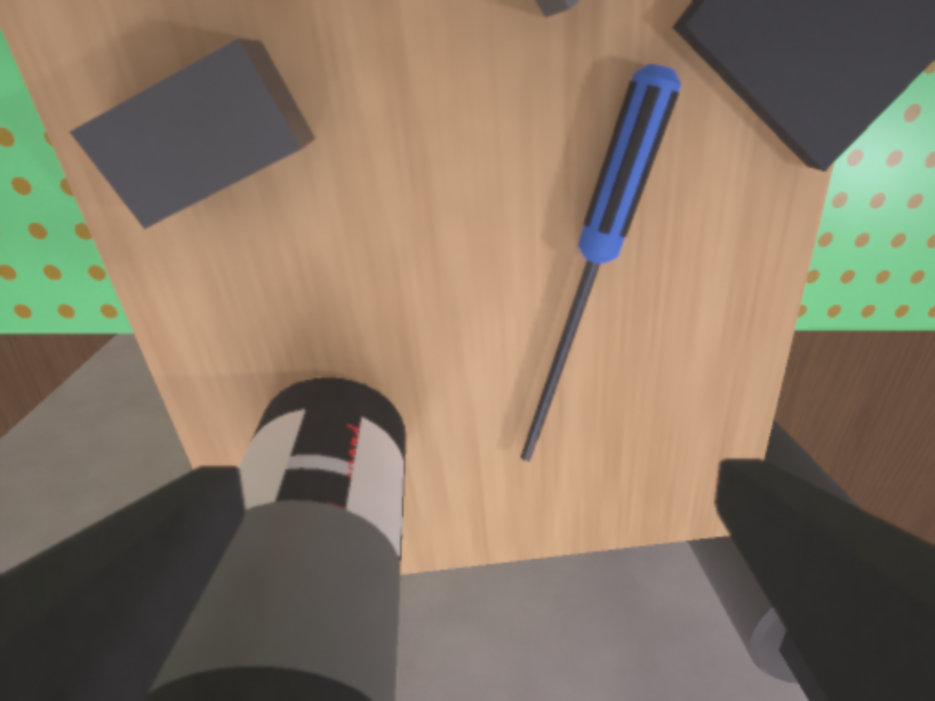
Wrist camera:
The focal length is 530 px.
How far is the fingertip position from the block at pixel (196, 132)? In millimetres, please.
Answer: 110 millimetres
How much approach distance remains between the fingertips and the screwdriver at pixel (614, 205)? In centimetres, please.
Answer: 7.8 centimetres
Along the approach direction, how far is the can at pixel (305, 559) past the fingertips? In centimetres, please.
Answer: 1.9 centimetres
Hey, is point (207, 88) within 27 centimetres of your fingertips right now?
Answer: yep
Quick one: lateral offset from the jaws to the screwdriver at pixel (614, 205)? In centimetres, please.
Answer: right by 4.0 centimetres
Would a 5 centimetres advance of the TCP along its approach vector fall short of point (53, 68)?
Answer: yep
